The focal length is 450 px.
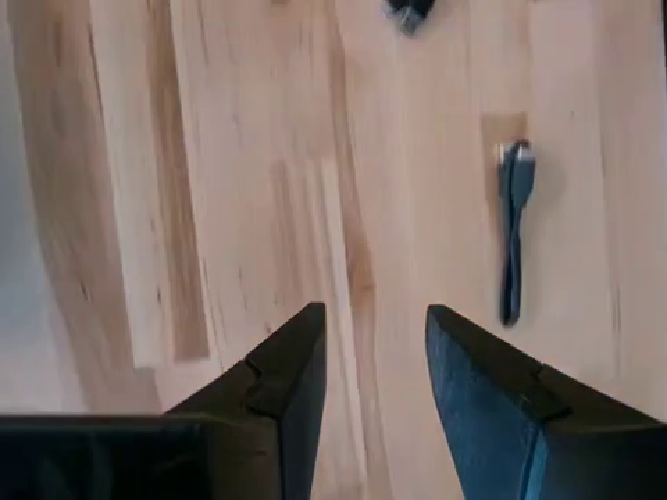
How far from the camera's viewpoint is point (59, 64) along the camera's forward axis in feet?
0.842

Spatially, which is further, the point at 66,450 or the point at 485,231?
the point at 485,231

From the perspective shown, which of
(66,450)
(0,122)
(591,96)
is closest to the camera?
(66,450)

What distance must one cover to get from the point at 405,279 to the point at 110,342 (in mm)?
182

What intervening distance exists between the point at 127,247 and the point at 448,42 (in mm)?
235

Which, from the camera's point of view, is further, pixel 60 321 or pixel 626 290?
pixel 626 290

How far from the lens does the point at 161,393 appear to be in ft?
0.886

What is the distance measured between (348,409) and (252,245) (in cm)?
12.0

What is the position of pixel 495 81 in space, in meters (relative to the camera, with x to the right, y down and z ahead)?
(0.105, -0.109, 0.290)

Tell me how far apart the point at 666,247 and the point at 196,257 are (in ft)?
1.040

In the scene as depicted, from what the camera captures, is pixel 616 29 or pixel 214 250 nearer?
pixel 214 250

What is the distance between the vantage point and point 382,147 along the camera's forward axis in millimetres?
282

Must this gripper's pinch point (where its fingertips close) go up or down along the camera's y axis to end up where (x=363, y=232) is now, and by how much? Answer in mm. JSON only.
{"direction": "up", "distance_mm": 31}

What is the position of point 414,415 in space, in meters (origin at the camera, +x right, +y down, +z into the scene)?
(0.053, 0.108, 0.290)

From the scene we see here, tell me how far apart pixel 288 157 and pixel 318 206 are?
0.035 metres

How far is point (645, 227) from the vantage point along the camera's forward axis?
0.307 meters

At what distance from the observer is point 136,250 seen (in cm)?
26.5

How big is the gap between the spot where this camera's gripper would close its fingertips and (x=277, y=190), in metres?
0.180

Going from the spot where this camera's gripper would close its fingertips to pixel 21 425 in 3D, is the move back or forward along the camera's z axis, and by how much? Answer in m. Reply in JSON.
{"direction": "back", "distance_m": 0.074}

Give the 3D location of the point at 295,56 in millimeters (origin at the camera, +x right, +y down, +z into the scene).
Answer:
(-23, -118, 273)

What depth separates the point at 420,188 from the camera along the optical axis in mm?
286

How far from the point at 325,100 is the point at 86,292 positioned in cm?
18.2

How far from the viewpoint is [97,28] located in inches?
10.18

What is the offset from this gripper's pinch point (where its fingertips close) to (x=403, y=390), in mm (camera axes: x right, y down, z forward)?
(34, 71, 179)

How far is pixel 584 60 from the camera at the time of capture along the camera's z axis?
297mm

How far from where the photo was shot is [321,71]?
0.276m

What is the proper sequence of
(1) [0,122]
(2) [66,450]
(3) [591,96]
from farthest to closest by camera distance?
(3) [591,96], (1) [0,122], (2) [66,450]
